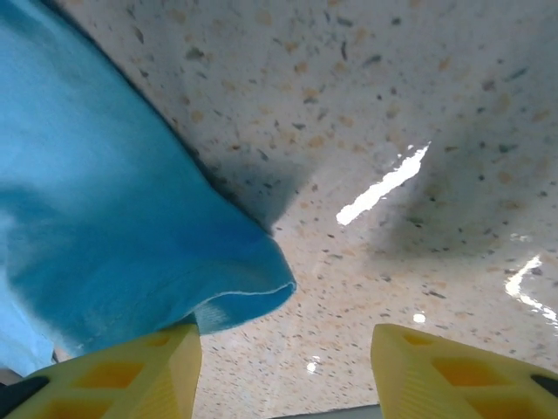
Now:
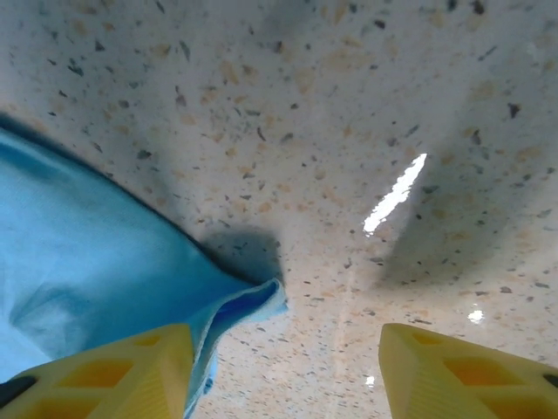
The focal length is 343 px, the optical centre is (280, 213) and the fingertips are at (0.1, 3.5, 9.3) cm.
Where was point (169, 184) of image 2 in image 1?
[213, 97]
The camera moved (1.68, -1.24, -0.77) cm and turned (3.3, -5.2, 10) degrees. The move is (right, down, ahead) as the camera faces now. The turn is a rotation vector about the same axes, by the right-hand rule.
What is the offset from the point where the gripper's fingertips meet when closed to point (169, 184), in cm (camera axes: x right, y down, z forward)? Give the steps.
Match in image 1: (213, 97)
Lens distortion: small
Without the rotation = (213, 97) rotated by (-3.3, 5.2, -10) degrees = (229, 130)
Shift in x = 229 - 169 = 60 px
Pixels from centre = 229 - 280 = -51 px
Depth = (focal length * move right - pixels from centre * move ahead) / shift = (343 * 1.68 - (-51) * (-0.77)) / 60 = (576.24 - 39.27) / 60 = 536.97 / 60 = 8.9 cm
Right of the camera = (x - centre x) * depth / focal length = (169 - 280) * 8.9 / 343 = -2.9 cm
Down from the camera = (y - centre y) * depth / focal length = (184 - 213) * 8.9 / 343 = -0.8 cm
Offset = (right, down, depth) - fingertips = (-2.9, -0.8, 8.9) - (0.1, 3.5, 9.3) = (-3.0, -4.3, -0.4) cm
Between the fingers? no
